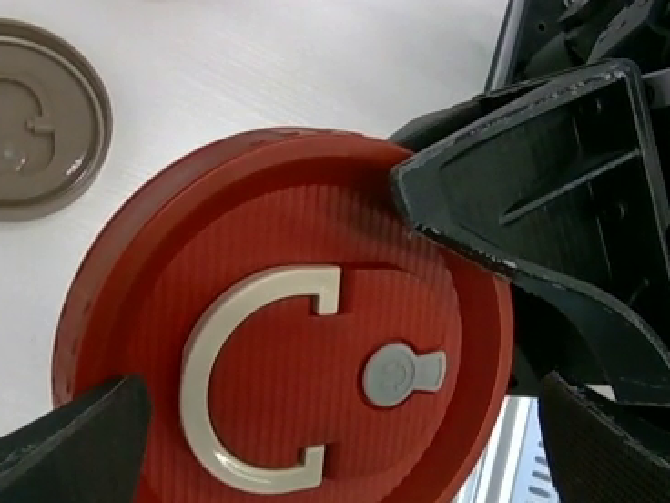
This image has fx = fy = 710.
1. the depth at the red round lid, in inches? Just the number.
6.8
